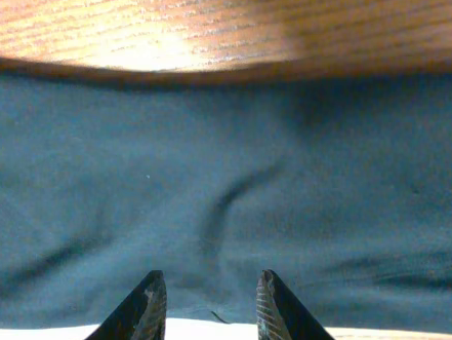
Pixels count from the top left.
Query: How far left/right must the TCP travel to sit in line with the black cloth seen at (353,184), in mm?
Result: 63 mm to the right.
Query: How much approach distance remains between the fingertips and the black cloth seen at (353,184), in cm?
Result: About 6.3 cm.
